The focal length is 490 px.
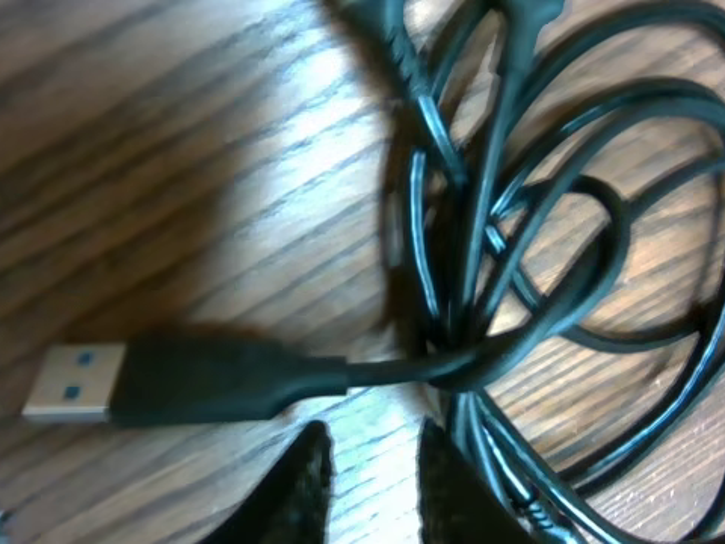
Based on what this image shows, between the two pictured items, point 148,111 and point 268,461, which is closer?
point 148,111

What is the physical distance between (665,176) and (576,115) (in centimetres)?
3.1

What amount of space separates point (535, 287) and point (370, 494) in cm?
6.4

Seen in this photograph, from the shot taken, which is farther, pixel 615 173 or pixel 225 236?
pixel 615 173

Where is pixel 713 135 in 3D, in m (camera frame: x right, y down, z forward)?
(0.088, -0.034, 0.119)

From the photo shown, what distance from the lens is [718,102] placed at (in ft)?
0.369

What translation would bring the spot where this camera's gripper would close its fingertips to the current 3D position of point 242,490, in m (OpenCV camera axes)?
(-0.029, 0.013, 0.012)

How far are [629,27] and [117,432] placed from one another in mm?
130

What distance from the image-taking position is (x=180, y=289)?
8.8cm

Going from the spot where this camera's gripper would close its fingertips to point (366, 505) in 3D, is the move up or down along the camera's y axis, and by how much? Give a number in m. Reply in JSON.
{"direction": "down", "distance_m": 0.024}

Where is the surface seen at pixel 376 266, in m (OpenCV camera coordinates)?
(0.003, -0.001, 0.100)

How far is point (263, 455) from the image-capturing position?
10.6 centimetres

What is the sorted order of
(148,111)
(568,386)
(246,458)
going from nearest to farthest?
(148,111), (246,458), (568,386)

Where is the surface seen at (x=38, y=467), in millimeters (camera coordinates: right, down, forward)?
(-59, 36, 90)

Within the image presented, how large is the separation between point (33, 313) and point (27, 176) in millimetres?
22

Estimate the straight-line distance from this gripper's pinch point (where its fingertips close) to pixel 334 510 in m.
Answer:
0.034

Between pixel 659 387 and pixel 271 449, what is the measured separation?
11.8 centimetres

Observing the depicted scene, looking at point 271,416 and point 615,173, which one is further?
point 615,173

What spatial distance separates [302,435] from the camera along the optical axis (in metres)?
0.085

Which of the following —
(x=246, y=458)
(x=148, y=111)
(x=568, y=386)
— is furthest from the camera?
(x=568, y=386)

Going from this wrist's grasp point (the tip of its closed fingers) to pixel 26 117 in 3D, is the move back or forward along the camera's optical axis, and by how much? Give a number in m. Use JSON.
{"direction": "back", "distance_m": 0.023}

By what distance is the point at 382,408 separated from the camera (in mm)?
112

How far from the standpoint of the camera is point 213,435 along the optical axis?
0.100 m

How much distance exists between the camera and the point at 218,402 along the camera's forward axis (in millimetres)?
85

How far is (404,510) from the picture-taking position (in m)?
0.126

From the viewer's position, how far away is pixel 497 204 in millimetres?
100

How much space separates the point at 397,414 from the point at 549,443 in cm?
5.2
